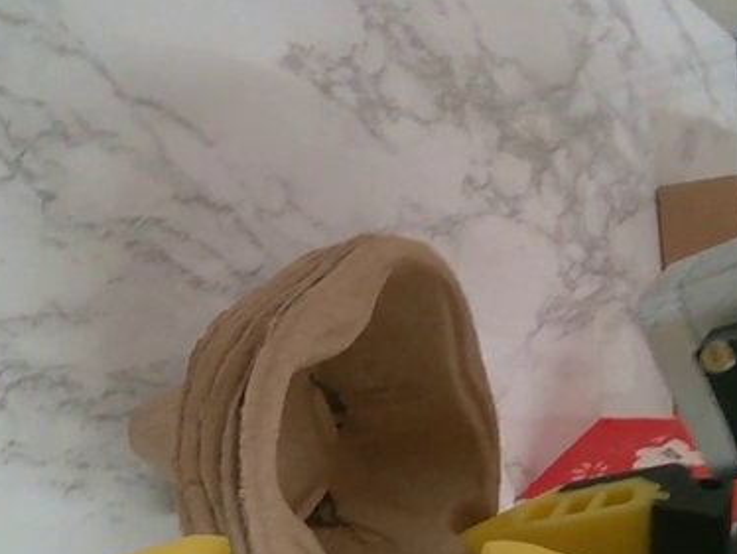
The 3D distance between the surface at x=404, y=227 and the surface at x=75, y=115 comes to 15 cm.
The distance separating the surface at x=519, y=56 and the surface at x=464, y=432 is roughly 26 cm.
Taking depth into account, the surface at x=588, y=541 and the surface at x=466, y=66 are 25 cm apart.
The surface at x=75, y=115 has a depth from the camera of 23 cm.
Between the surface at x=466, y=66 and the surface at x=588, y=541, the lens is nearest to the surface at x=588, y=541.
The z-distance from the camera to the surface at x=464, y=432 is 23 cm.
